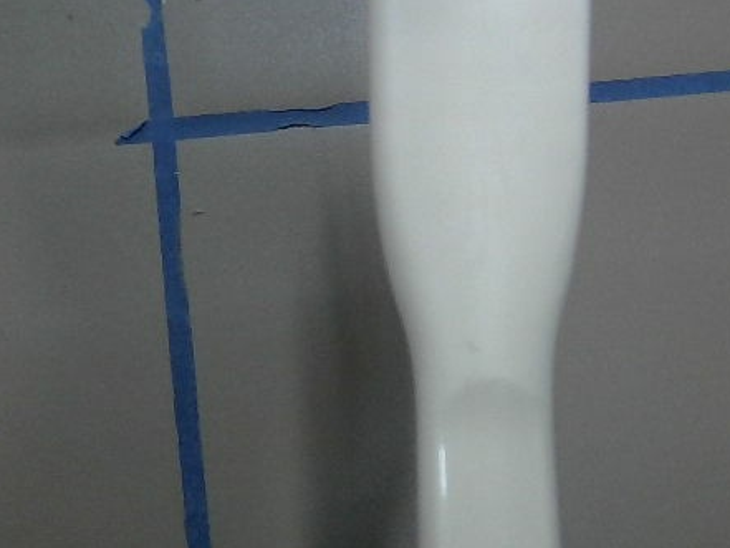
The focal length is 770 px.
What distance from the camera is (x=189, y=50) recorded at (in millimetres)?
342

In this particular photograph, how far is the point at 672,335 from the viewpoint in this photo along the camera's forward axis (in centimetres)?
35.0

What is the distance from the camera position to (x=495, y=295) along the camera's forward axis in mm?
161

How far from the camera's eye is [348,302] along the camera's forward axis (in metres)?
0.342

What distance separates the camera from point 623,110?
352 mm

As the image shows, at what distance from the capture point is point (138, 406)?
0.335 m

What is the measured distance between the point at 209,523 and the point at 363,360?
9.6 cm

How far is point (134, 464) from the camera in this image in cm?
33.4

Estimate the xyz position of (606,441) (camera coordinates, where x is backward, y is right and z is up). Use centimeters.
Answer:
(-34.6, 11.1, -7.7)

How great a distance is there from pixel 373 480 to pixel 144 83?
0.661 feet

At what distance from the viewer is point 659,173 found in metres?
0.352

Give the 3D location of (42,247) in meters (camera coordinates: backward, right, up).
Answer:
(-0.335, -0.137, 0.011)

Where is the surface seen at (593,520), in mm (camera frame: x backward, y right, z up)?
(-344, 104, -112)

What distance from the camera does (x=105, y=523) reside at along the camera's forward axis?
33.3 centimetres

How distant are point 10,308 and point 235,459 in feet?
0.376

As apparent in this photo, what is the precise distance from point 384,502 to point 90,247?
169 mm

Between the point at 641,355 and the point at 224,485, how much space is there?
0.644 ft

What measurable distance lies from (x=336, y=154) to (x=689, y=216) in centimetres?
16.8
